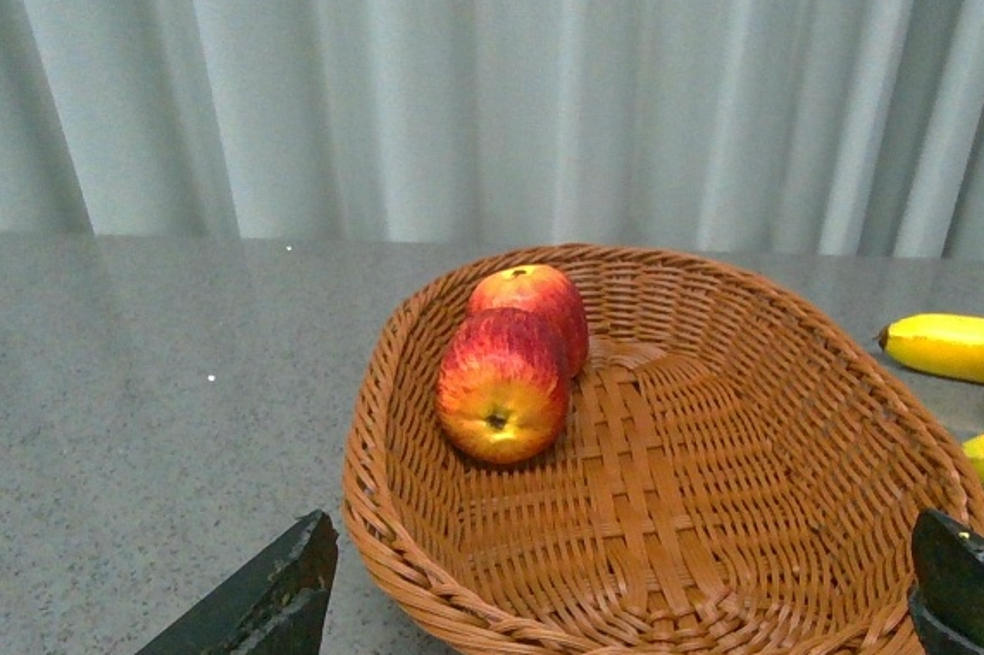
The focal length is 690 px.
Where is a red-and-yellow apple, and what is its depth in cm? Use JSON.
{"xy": [504, 383], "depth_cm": 31.3}
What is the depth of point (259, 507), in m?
0.331
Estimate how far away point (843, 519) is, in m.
0.295
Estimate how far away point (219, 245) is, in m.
0.663
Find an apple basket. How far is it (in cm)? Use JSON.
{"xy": [683, 578], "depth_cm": 28.0}
